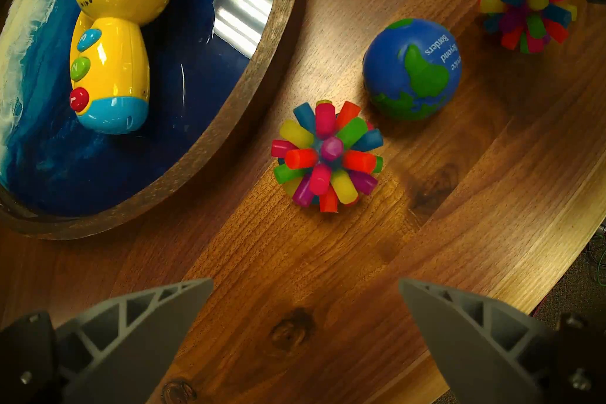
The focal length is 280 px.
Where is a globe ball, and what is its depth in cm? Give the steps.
Pixel: (412, 68)
Endpoints: (412, 18), (412, 119)
Size in pixels = 119 - 18 = 101 px
True size ≈ 6.1 cm
Depth = focal length · true size / size in pixels = 280 · 6.1 / 101 = 16.9 cm
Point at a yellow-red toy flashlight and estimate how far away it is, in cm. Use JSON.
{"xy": [112, 44], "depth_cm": 16.8}
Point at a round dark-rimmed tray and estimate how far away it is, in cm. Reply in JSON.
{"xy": [255, 85], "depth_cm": 18.1}
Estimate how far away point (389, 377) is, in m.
0.240
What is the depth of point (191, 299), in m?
0.097
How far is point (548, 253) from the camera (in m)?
0.217
